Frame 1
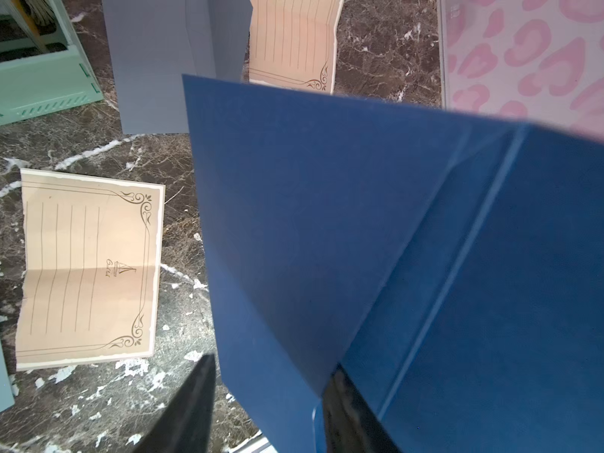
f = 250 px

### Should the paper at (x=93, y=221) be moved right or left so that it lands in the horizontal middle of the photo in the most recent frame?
right

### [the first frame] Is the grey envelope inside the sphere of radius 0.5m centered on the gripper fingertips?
Yep

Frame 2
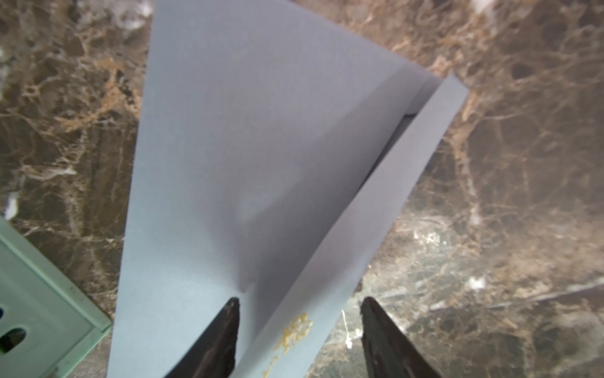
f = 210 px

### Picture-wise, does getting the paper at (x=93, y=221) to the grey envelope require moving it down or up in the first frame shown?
up

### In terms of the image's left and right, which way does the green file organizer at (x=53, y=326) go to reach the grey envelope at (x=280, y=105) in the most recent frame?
right

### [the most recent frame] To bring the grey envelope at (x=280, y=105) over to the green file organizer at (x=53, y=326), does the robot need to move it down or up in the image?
down

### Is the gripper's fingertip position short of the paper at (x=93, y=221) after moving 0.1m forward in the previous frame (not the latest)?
Yep

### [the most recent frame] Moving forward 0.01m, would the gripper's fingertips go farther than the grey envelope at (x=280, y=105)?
Nope

